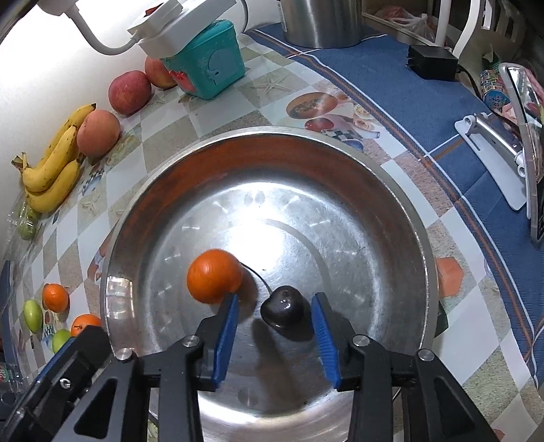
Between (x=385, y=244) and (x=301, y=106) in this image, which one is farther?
(x=301, y=106)

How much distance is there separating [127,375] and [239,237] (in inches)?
4.91

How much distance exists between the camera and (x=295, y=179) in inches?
6.62

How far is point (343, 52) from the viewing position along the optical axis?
0.24 metres

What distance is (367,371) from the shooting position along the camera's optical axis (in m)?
0.06

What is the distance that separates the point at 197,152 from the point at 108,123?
0.655 ft

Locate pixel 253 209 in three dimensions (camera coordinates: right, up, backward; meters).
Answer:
(-0.014, 0.009, -0.172)

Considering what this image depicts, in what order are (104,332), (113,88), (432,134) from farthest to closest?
(113,88), (432,134), (104,332)

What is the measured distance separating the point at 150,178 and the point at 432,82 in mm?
346

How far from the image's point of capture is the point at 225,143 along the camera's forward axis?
16.4cm

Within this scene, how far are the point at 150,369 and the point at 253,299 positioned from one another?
95 millimetres

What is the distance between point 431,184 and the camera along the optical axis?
150mm

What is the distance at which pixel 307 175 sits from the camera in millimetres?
163

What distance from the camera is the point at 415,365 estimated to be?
0.06 meters

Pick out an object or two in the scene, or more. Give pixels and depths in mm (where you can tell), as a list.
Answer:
- tangerine (214, 271): 125 mm
- steel bowl (274, 131): 155 mm
- stand (499, 166)
- dark cherry (283, 312): 120 mm

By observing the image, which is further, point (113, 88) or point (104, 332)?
point (113, 88)

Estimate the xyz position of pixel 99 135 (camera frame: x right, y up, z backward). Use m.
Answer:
(-0.235, 0.124, -0.227)

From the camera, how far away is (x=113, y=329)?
129 millimetres
